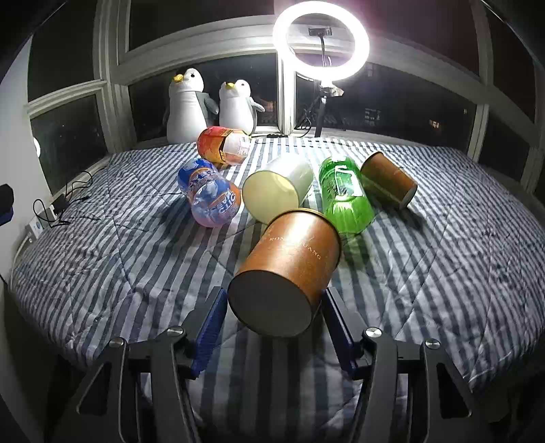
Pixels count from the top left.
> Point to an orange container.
<220, 144>
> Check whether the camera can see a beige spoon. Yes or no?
No.
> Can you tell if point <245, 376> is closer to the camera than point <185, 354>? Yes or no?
No.
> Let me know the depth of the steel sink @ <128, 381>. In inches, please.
Not in the image.
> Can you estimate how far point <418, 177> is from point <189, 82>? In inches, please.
28.0 inches.
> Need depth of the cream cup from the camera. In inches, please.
9.4 inches.
